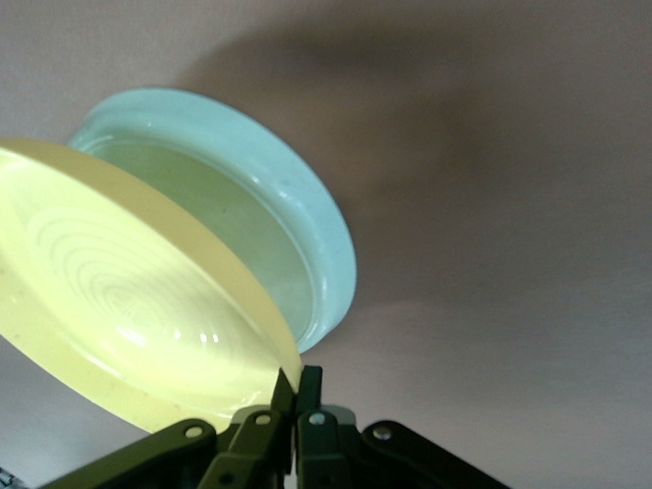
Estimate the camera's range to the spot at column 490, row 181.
159 millimeters.
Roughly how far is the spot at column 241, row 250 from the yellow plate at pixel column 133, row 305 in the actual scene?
55 millimeters.
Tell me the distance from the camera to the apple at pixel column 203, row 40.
No apple in view, so I can't say.
